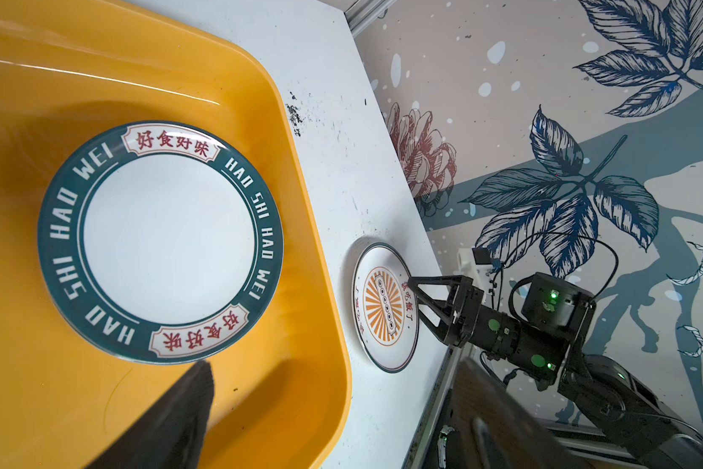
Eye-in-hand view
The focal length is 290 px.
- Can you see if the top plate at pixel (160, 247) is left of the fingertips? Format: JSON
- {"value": true}
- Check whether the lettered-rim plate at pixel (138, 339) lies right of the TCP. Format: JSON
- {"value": false}
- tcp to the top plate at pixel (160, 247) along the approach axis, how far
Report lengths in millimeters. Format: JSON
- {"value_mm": 127}
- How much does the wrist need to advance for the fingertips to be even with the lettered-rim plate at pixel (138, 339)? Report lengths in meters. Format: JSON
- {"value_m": 0.071}
